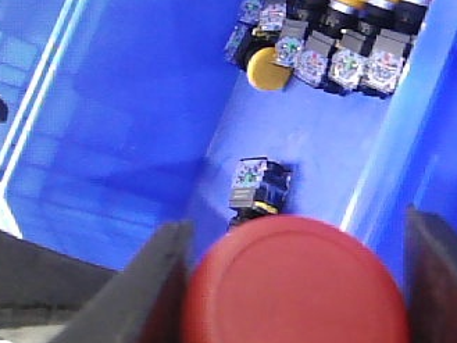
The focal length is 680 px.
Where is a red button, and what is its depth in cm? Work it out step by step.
Position in the image: (297, 342)
Endpoints: (182, 324), (406, 324)
Size in pixels = 406 - 182 = 224 px
True size ~ 3.5 cm
Depth = focal length * true size / size in pixels = 680 * 3.5 / 224 = 10.6 cm
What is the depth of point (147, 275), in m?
0.094
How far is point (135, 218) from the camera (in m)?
0.562
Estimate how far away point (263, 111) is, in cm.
54.3
